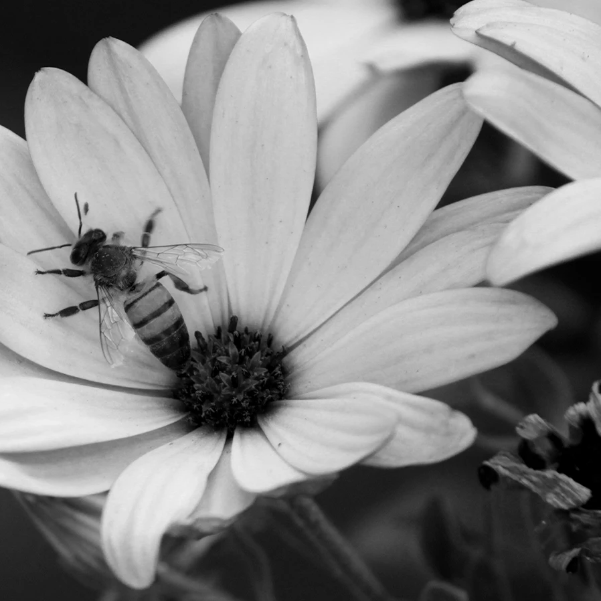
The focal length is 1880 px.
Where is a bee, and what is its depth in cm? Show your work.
Location: (131, 289)
Edge pixels: (72, 199), (188, 340)
Size in the image = √((188 − 72)² + (340 − 199)²) = 183 px
Actual size ≈ 1.5 cm
Distance from the camera = focal length × actual size / size in the image = 1880 × 1.5 / 183 = 15.4 cm
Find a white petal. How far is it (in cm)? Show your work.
Location: (262, 162)
Edge pixels: (252, 326), (273, 15)
Size in the image = √((273 − 252)² + (326 − 15)²) = 312 px
Actual size ≈ 2.4 cm
Distance from the camera = focal length × actual size / size in the image = 1880 × 2.4 / 312 = 14.5 cm
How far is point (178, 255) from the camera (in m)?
0.155
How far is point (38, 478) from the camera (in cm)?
13.6
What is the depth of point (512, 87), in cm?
13.0
